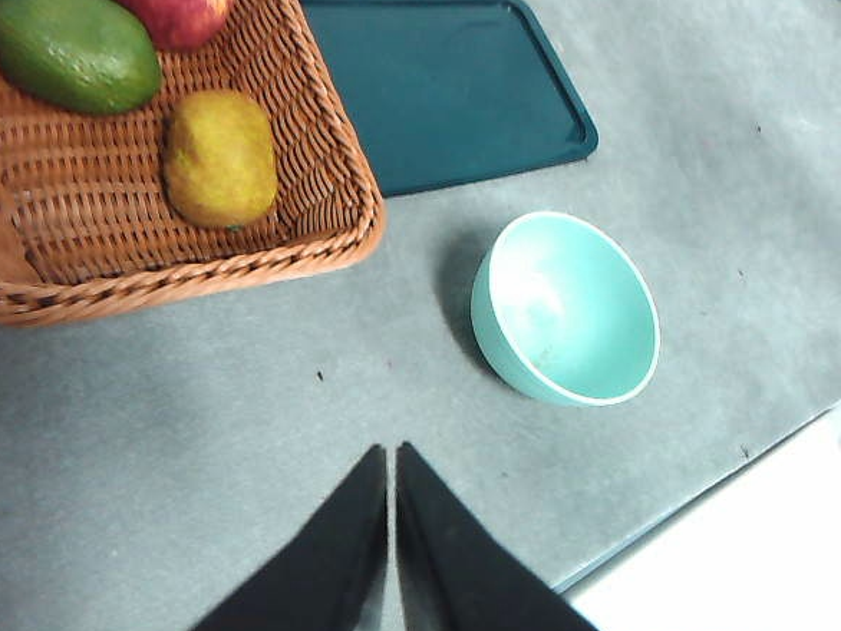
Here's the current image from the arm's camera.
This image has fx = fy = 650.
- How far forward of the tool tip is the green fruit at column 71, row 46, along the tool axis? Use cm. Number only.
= 21.8
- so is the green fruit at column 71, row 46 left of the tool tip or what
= yes
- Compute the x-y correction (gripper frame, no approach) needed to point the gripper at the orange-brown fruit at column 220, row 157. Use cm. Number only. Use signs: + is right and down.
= [-8.4, -2.9]
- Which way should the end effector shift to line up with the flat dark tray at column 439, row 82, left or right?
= right
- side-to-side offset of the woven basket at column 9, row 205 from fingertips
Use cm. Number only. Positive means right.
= -17.8
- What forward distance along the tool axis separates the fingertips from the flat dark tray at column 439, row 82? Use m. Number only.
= 0.400
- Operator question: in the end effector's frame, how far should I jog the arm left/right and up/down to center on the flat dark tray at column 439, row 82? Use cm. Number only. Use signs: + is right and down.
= [3.3, -5.7]
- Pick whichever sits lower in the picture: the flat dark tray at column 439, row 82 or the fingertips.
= the fingertips
